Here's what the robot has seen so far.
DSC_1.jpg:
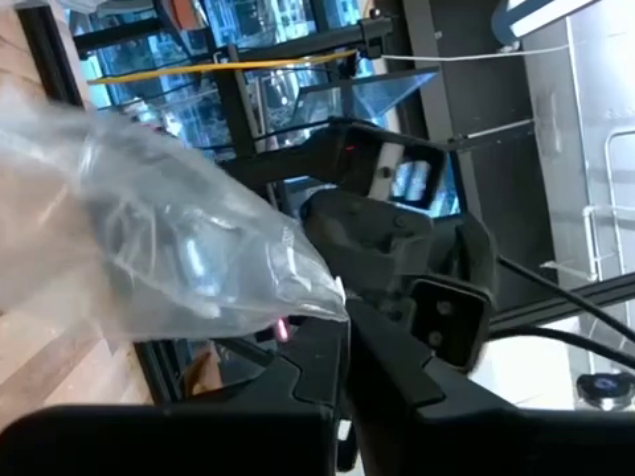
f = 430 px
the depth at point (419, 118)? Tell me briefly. Close to 3.73 meters.
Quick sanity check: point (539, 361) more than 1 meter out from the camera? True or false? true
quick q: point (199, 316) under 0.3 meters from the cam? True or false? true
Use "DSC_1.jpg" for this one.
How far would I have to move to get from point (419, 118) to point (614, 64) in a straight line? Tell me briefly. ~1.37 meters
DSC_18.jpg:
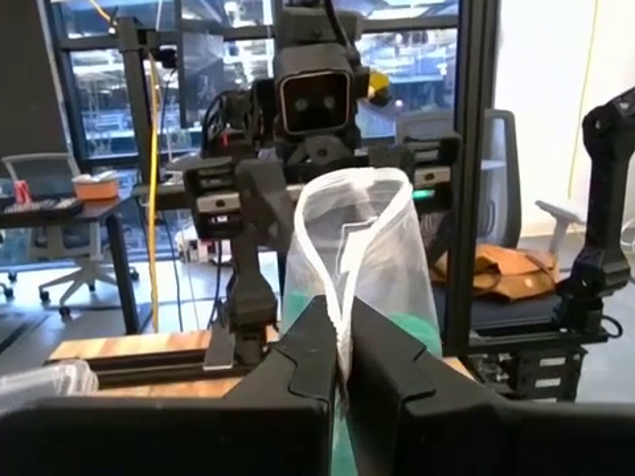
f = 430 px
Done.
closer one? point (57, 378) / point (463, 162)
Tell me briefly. Point (57, 378) is closer.
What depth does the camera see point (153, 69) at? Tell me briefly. About 1.15 meters from the camera.
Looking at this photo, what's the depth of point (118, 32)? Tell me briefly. It's roughly 1.07 meters from the lens.
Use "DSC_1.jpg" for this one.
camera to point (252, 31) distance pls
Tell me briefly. Roughly 3.27 meters.
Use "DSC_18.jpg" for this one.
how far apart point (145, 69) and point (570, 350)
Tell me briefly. Roughly 1.19 meters in a straight line.
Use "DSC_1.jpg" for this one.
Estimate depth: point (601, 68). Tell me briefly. The depth is 3.23 meters.
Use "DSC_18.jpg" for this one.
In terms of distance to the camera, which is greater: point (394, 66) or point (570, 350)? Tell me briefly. Point (394, 66) is the farther one.
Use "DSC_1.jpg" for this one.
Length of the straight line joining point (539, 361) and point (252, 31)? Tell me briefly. approx 3.35 meters
